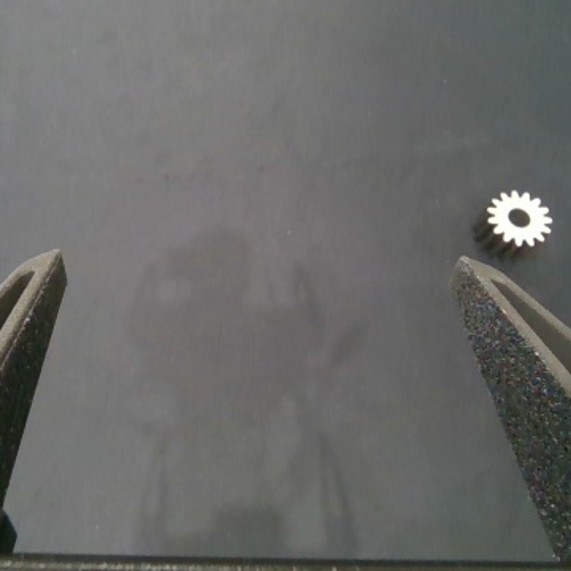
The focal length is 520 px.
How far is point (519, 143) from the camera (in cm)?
40.3
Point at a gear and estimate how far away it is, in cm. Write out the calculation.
Position in the image: (513, 224)
Opposite edges: (493, 253), (534, 198)
Size in pixels = sqrt((534 - 493)^2 + (253 - 198)^2) = 69 px
True size: about 4.6 cm
Distance = focal length * true size / size in pixels = 520 * 4.6 / 69 = 34.7 cm
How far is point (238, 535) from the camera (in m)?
0.31
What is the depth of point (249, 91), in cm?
43.0
